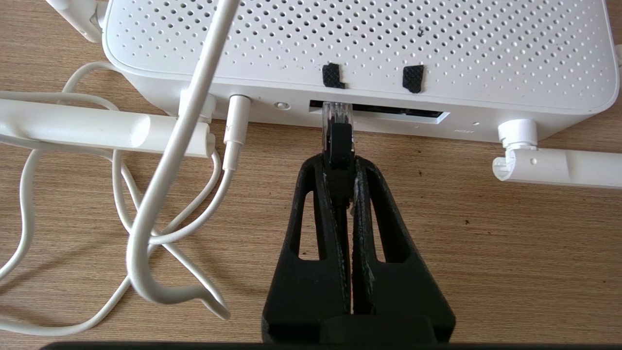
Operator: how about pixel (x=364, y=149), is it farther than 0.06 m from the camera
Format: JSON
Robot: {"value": true}
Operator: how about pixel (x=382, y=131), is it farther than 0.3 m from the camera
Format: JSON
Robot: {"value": false}
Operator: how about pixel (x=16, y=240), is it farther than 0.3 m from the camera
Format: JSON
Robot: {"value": false}
